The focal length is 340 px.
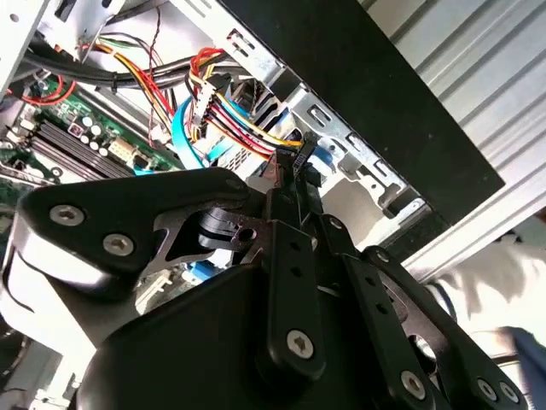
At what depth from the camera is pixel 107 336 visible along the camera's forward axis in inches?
2.48

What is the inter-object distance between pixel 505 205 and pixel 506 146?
3.24 inches

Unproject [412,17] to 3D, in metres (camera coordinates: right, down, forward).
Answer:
(0.122, -0.160, 0.289)

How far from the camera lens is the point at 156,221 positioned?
0.083 meters

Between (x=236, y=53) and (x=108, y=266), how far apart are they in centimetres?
10.7

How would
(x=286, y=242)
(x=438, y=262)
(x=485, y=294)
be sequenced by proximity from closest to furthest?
(x=286, y=242)
(x=438, y=262)
(x=485, y=294)

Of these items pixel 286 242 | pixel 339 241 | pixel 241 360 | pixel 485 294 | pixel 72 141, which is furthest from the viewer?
pixel 485 294

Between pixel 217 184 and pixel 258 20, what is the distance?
70 mm

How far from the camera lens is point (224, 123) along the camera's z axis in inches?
6.63

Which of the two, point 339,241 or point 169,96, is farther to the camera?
point 169,96

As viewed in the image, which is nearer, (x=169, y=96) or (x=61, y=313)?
(x=61, y=313)

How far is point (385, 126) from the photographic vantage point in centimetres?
15.7

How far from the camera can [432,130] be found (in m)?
0.159

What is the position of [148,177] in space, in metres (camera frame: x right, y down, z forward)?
(-0.034, -0.007, 0.093)

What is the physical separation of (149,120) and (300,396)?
0.990ft

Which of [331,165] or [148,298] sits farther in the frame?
[148,298]

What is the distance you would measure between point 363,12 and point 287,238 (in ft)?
0.316

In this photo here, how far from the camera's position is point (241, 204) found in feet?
0.362

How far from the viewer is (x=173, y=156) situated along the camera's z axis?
336mm

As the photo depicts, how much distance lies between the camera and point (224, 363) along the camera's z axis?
0.202ft

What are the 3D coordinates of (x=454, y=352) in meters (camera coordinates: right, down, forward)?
(0.048, 0.039, 0.088)

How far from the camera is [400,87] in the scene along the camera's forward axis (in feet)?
0.482

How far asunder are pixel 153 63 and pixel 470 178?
0.830 feet
